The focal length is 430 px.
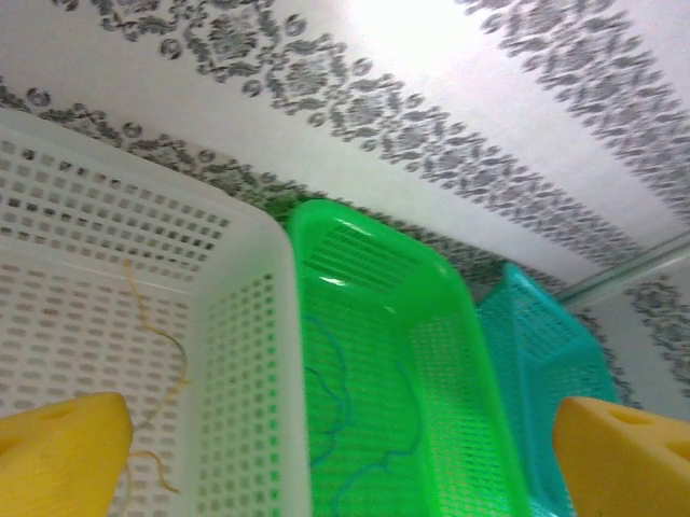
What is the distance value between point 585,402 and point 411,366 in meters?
0.45

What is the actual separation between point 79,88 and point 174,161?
0.282ft

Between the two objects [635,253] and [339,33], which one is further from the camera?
[635,253]

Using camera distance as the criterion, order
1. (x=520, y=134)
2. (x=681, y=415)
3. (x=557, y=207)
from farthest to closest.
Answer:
1. (x=681, y=415)
2. (x=557, y=207)
3. (x=520, y=134)

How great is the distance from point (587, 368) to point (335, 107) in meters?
0.62

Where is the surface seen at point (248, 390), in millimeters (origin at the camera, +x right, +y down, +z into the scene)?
(-65, 93, 306)

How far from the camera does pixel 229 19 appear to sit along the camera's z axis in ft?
0.86

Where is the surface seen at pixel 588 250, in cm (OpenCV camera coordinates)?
(39.8, -1.9, 66.9)

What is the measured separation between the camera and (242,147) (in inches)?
13.96

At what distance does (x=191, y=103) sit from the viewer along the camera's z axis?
1.014ft

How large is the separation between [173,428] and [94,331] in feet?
0.31

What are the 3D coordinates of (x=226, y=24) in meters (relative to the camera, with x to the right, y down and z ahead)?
(-0.070, -0.150, 0.265)

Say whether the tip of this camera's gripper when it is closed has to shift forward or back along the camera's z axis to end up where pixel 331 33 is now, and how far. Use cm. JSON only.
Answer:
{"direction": "forward", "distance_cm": 19.1}

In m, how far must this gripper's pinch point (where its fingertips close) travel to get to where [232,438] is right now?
0.23

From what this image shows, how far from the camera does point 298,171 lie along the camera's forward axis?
393 mm

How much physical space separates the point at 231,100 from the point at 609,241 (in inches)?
24.22

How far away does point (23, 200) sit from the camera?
0.940ft

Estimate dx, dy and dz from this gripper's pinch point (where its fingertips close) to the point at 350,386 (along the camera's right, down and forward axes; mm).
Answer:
(13, 99, 361)

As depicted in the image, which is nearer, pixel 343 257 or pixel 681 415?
pixel 343 257

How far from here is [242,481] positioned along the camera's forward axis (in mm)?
276

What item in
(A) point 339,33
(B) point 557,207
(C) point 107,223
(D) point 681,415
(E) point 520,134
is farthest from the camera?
(D) point 681,415

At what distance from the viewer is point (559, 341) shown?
71.7 cm

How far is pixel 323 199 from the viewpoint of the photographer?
1.402 ft

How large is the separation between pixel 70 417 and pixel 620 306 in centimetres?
87.2

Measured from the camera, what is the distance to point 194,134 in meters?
0.33

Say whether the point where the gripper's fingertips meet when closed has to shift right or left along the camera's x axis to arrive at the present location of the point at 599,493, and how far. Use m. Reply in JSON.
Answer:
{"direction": "right", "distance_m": 0.049}

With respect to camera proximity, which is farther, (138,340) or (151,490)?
(138,340)
